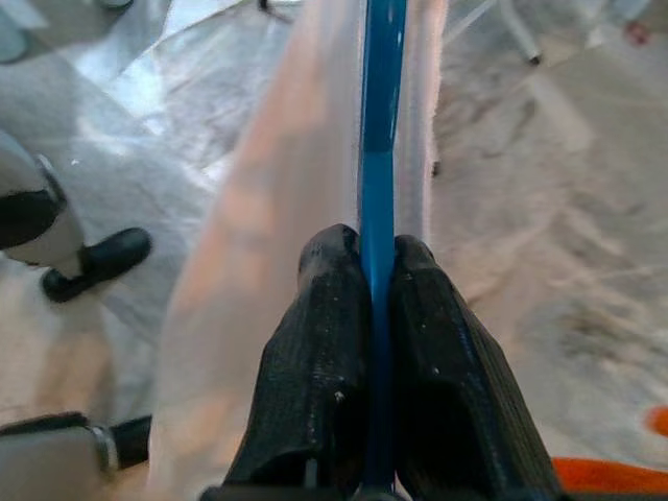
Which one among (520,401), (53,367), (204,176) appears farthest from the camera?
(204,176)

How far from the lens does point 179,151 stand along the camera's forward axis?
910 millimetres

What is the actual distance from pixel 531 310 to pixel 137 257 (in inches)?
34.21

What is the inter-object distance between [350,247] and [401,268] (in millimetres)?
12

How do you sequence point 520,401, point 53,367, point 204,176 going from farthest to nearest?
1. point 204,176
2. point 53,367
3. point 520,401

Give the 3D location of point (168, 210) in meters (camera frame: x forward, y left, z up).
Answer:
(0.868, 0.340, 0.074)

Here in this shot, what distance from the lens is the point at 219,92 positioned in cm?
97.6

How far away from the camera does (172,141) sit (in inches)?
36.00

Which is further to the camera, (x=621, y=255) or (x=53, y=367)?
(x=621, y=255)

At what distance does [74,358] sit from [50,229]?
0.363m

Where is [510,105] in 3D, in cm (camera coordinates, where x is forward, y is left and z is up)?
(117.9, -50.0, 39.5)

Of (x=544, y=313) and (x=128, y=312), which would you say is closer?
(x=128, y=312)

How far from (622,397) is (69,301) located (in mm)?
1199

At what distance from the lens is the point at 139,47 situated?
0.967 meters

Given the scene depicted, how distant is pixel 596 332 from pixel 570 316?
7.6 centimetres

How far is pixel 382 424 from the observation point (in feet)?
0.215

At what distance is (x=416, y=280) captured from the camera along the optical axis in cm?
7.2

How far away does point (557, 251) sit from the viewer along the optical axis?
105.5cm

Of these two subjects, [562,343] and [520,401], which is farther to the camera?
[562,343]

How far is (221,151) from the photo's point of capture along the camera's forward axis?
0.932m

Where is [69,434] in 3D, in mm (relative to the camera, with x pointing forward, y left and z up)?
(394, 247, -176)

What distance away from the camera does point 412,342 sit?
0.205 ft
